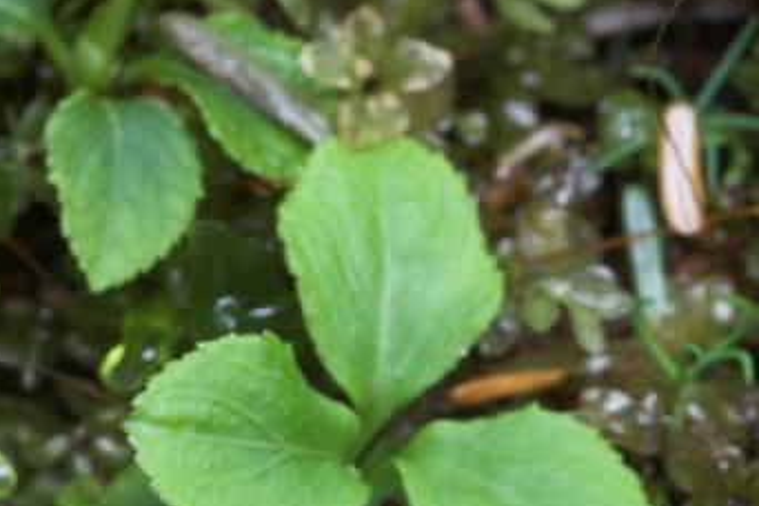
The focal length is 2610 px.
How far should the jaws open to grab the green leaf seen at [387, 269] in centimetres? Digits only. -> 1.1
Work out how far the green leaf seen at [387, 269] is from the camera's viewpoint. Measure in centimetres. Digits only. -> 14.6
